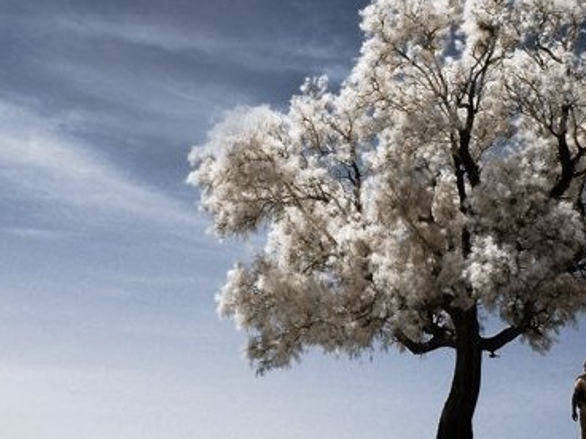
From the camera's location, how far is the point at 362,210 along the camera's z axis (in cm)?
1861

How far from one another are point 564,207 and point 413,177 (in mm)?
2641

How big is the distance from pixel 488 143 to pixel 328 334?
4.61 meters

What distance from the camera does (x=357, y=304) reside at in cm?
1814

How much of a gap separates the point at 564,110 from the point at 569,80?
83cm

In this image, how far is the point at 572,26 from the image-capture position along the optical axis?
17.5m

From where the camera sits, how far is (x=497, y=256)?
52.5ft

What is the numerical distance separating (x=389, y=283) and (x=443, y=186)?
7.23 ft

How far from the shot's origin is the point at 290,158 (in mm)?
19017

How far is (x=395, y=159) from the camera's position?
1775cm

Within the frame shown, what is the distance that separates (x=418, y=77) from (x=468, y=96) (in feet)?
3.24

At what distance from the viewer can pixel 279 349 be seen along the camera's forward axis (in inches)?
720

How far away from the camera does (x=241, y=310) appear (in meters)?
18.3

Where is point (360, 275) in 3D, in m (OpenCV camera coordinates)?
(1.22, 1.01, 18.07)

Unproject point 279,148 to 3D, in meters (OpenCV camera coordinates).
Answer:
(-0.26, -1.36, 18.95)

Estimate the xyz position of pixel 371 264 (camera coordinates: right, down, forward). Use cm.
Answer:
(138, 79, 1756)

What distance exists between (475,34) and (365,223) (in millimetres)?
3910

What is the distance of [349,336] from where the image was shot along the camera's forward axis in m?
18.1
